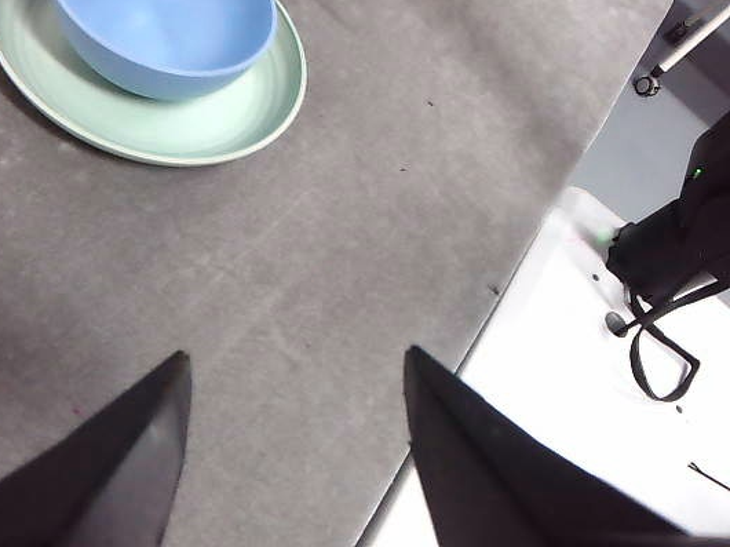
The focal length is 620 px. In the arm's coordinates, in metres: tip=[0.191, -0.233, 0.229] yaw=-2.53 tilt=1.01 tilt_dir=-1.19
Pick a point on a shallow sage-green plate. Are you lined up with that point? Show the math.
Shallow sage-green plate: pixel (216, 127)
Where the gripper would land if lowered straight down: (151, 533)
Offset right in the image: about 0.009 m
Offset up in the image: about 0.234 m
Image right, in the arm's axes = (cos(yaw), sin(yaw)) = (cos(-2.53), sin(-2.53)) = (-0.819, -0.574)
Image up, in the arm's axes = (-sin(yaw), cos(yaw)) = (0.574, -0.819)
Move = offset right * image right + offset up * image up = 0.009 * (-0.819, -0.574) + 0.234 * (0.574, -0.819) = (0.127, -0.197) m
New position = tip + move = (0.191, -0.233) + (0.127, -0.197) = (0.318, -0.430) m
Distance to move = sqrt(0.127^2 + (-0.197)^2) = 0.234 m
Lined up (within 0.02 m)? 0.234 >= 0.02, so no
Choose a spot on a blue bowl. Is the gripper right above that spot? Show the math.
Blue bowl: pixel (165, 6)
Where the gripper would land if lowered straight down: (151, 533)
Offset right in the image: about -0.035 m, ignoring height (the point only appears right of the landing spot because of the viewpoint)
Offset up in the image: about 0.320 m
Image right, in the arm's axes = (cos(yaw), sin(yaw)) = (cos(-2.53), sin(-2.53)) = (-0.819, -0.574)
Image up, in the arm's axes = (-sin(yaw), cos(yaw)) = (0.574, -0.819)
Move = offset right * image right + offset up * image up = -0.035 * (-0.819, -0.574) + 0.320 * (0.574, -0.819) = (0.212, -0.242) m
New position = tip + move = (0.191, -0.233) + (0.212, -0.242) = (0.403, -0.475) m
Distance to move = sqrt(0.212^2 + (-0.242)^2) = 0.322 m
Lined up (within 0.02 m)? 0.322 >= 0.02, so no
